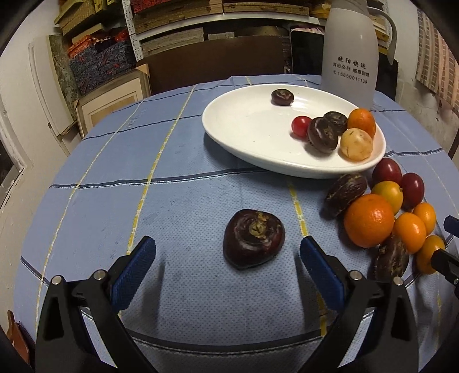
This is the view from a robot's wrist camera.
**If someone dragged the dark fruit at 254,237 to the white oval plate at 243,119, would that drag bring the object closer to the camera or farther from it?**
farther

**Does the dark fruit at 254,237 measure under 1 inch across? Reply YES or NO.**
NO

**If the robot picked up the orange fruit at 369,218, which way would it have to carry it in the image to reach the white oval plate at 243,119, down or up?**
up

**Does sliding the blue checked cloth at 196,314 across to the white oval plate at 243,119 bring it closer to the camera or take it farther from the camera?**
farther

